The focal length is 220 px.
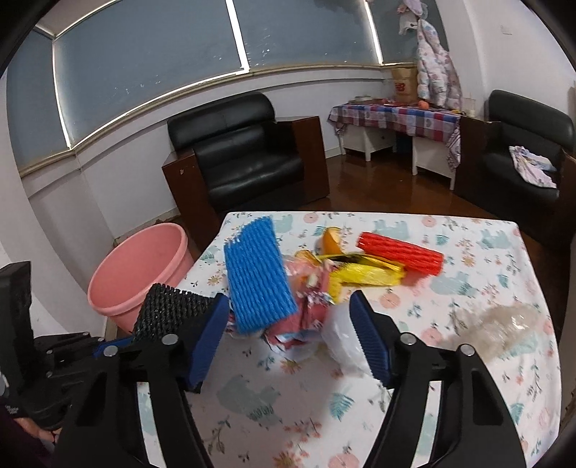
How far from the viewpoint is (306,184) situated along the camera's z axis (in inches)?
50.70

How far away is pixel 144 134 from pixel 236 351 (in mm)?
1780

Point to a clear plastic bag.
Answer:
[504,328]

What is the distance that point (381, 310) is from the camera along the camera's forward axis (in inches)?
7.91

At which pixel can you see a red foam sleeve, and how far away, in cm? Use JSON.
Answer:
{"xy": [400, 257], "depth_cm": 19.5}

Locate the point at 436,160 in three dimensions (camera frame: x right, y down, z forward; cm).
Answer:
(103.6, -54.3, 123.7)

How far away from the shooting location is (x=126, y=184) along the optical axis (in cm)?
141.1

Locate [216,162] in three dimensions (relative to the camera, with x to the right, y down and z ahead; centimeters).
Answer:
(-48.4, -51.0, 137.8)

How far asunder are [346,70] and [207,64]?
131.1cm

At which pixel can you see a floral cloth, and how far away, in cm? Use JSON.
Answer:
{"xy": [450, 299], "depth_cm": 18.3}

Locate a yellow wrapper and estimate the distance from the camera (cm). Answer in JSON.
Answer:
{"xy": [360, 275], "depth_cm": 21.7}

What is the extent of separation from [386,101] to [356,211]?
1.195 meters

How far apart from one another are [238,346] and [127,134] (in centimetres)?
178.6

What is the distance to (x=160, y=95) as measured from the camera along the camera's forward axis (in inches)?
47.69

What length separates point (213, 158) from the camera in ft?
4.457

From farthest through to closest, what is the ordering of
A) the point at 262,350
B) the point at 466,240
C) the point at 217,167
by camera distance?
1. the point at 217,167
2. the point at 466,240
3. the point at 262,350

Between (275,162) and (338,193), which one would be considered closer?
(275,162)

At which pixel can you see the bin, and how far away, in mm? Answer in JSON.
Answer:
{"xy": [140, 270], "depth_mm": 400}

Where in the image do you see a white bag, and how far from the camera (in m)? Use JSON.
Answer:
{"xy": [342, 342], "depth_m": 0.143}

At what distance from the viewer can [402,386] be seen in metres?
0.048

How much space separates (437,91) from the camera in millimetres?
1117

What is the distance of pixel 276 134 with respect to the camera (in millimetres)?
1294

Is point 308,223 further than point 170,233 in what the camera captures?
No
